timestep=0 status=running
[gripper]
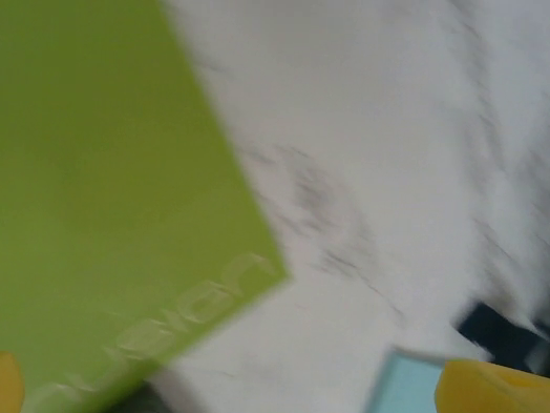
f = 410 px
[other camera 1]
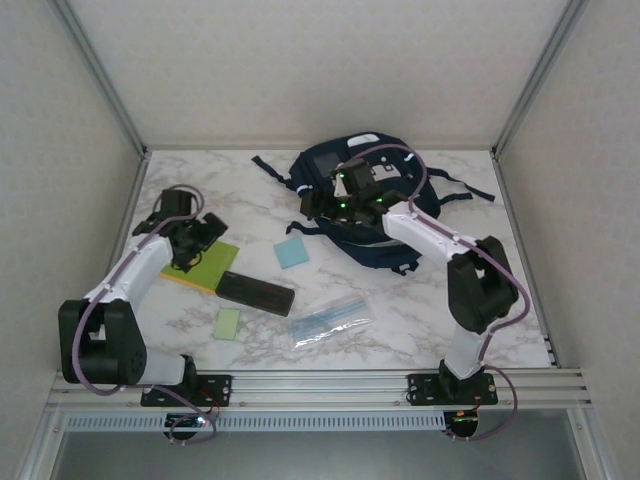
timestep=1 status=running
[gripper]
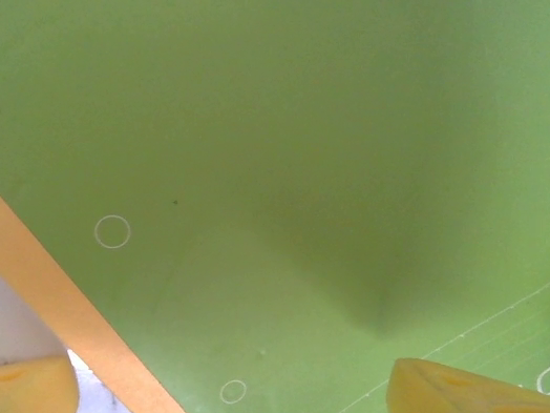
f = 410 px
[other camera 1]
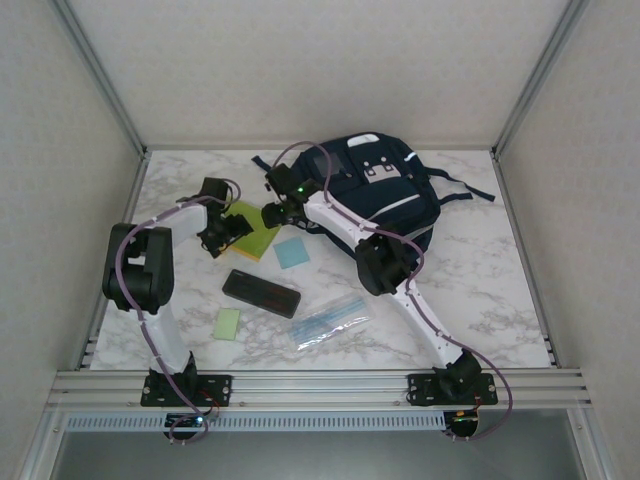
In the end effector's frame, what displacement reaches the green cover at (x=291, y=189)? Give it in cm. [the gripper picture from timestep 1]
right: 1.2, up: 4.2, forward: 1.2
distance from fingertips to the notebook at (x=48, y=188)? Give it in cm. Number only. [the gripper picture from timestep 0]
10.1
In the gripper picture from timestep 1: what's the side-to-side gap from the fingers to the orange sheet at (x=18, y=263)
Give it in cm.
left: 4.0
